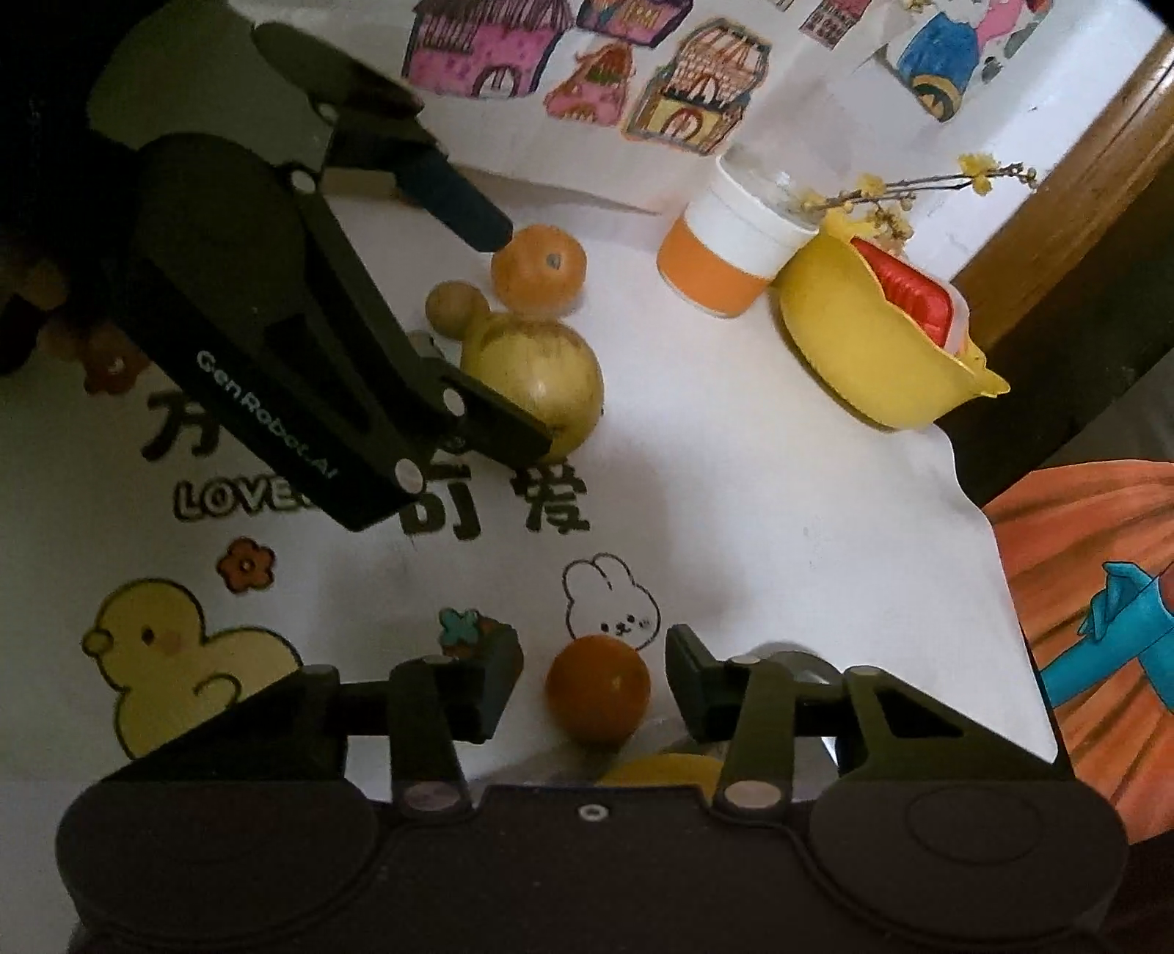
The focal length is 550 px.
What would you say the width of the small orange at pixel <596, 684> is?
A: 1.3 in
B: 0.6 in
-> A
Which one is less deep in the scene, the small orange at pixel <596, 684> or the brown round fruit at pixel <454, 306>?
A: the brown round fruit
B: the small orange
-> B
